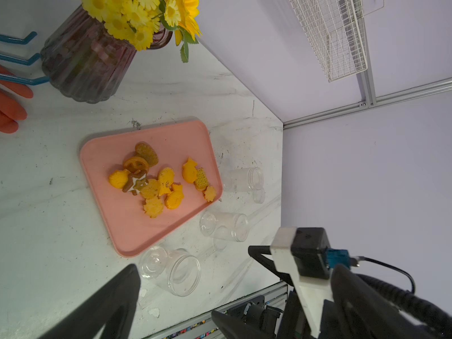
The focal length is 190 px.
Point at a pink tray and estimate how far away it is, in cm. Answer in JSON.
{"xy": [177, 141], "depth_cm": 48.2}
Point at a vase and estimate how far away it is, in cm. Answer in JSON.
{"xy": [87, 59], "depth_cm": 25.0}
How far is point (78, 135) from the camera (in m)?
0.328
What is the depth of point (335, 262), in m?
0.158
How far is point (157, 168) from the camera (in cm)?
43.4
